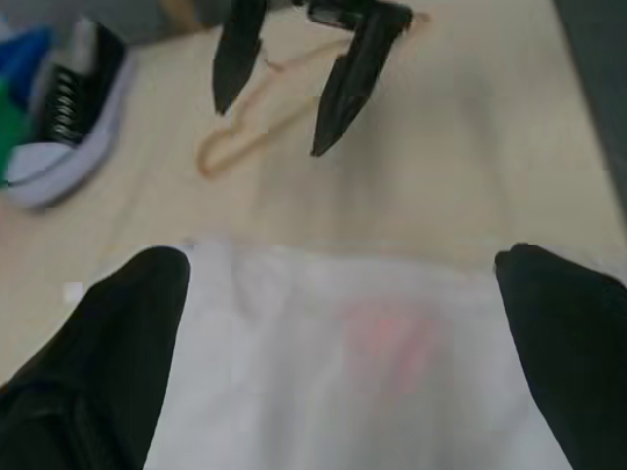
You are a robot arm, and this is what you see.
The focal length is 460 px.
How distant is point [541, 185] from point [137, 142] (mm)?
381 mm

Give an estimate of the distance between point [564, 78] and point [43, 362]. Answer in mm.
382 mm

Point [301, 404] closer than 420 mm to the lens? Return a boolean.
true

